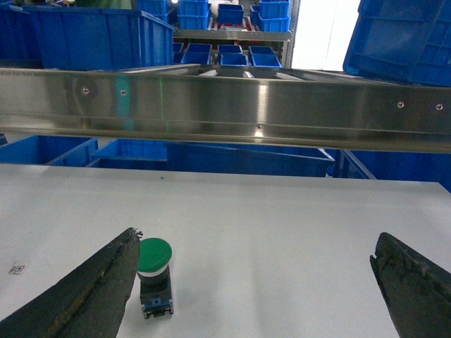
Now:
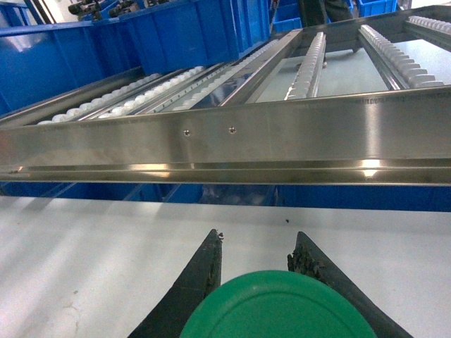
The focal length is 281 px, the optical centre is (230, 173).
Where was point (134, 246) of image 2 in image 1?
[15, 194]
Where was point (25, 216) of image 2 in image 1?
out of view
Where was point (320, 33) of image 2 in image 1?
[214, 70]
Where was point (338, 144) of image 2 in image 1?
[196, 110]
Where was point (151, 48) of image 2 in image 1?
[56, 45]
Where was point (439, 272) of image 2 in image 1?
[256, 204]
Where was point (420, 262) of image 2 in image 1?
[247, 200]
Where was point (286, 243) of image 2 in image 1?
[158, 191]
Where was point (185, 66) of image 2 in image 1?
[89, 68]
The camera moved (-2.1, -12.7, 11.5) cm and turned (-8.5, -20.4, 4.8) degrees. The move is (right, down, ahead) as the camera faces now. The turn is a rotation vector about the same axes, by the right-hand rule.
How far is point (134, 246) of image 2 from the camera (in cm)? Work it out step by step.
Match in image 1: (15, 194)
Lens distortion: small
Corrected for the turn = (15, 194) rotated by (8.5, 20.4, -4.8) degrees = (145, 163)
Shift in y = 163 - 246 = -83 px
Pixels from centre = 163 - 173 = -10 px
Depth = (focal length * move down - pixels from centre * move ahead) / shift = (281 * (-12.7) - (-10) * 11.5) / (-83) = (-3568.7 - (-115)) / (-83) = -3453.7 / (-83) = 41.6 cm
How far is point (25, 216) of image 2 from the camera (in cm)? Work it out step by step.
Match in image 1: out of view, so can't triangulate
Depth by eye ≈ 54.8 cm
